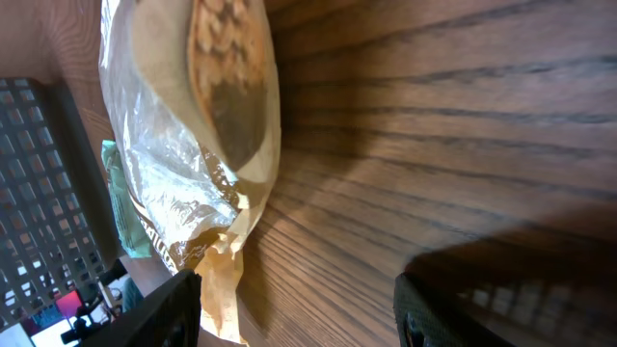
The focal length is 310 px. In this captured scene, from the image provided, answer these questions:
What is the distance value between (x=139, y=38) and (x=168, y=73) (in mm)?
13

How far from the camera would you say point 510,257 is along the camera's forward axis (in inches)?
2.76

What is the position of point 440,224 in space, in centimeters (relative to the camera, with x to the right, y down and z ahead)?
(3.5, 1.3, 8.0)

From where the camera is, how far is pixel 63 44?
1.310 ft

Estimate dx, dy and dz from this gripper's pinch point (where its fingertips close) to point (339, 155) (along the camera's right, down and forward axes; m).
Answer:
(0.011, -0.040, 0.004)

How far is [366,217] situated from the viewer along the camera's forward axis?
0.099 m

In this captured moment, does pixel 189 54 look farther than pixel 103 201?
No

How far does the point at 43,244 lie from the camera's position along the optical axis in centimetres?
48.7

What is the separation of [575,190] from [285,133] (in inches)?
3.30

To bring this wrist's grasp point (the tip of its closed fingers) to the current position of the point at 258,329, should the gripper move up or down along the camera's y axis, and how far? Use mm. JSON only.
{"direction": "down", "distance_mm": 66}

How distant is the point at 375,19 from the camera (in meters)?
0.076

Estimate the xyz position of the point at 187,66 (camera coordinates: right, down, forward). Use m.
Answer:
(-0.030, -0.026, 0.078)

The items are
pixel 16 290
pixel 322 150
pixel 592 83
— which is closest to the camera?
pixel 592 83

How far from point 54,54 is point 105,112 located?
9.64 inches

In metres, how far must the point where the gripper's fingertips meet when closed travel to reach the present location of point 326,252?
0.027

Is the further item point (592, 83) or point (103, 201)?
point (103, 201)

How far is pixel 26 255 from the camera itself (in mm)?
471

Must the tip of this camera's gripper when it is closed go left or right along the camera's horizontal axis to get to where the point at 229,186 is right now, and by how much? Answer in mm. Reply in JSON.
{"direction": "left", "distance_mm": 22}

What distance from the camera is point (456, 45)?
65mm

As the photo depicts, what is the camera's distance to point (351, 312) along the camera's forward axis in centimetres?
12.1

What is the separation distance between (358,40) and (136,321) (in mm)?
83

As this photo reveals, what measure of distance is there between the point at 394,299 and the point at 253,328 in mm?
143

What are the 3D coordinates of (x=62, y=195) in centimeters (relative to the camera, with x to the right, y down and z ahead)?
(-38.9, 3.7, 49.5)

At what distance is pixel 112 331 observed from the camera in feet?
0.197

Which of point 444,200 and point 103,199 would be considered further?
point 103,199

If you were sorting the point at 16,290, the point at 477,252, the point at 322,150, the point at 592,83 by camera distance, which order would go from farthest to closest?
the point at 16,290, the point at 322,150, the point at 477,252, the point at 592,83

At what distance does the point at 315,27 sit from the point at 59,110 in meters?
0.553
